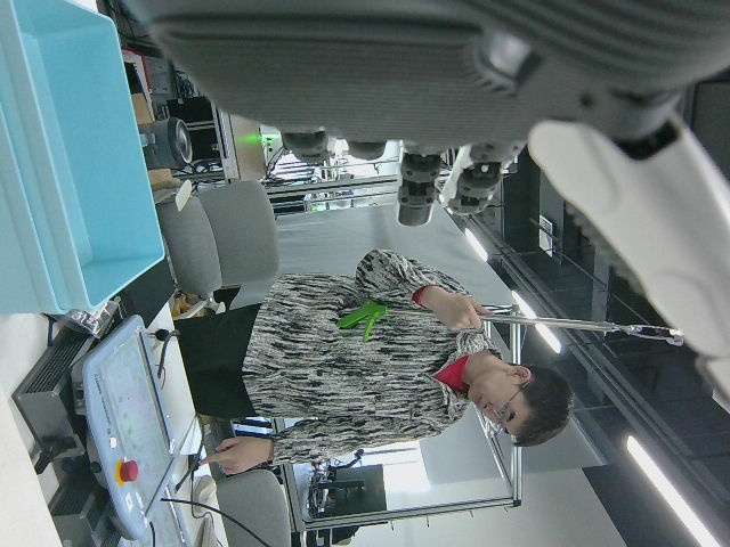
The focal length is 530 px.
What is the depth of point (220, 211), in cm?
202.6
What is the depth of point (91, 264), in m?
0.724
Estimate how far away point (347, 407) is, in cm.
147.2
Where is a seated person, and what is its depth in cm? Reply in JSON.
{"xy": [376, 364], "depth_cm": 148.3}
